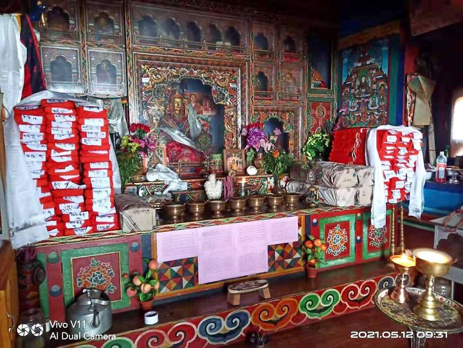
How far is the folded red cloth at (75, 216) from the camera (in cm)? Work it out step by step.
Edge pixels: (61, 218), (90, 215)
True span ≈ 26.9 cm
Span in the image = sqrt((90 - 61)^2 + (218 - 215)^2) = 29 px
Focal length ≈ 350 px
Depth = focal length * true span / span in the image = 350 * 26.9 / 29 = 324.7 cm
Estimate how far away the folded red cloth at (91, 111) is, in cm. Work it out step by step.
Edge pixels: (77, 112), (106, 112)
True span ≈ 27.4 cm
Span in the image = 106 - 77 = 29 px
Depth = focal length * true span / span in the image = 350 * 27.4 / 29 = 330.7 cm
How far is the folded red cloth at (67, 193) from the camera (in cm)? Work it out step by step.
Edge pixels: (51, 193), (84, 191)
True span ≈ 29.9 cm
Span in the image = sqrt((84 - 51)^2 + (193 - 191)^2) = 33 px
Depth = focal length * true span / span in the image = 350 * 29.9 / 33 = 317.1 cm
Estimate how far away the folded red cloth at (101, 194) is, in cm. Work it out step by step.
Edge pixels: (84, 195), (114, 193)
True span ≈ 27.9 cm
Span in the image = sqrt((114 - 84)^2 + (195 - 193)^2) = 30 px
Depth = focal length * true span / span in the image = 350 * 27.9 / 30 = 325.5 cm
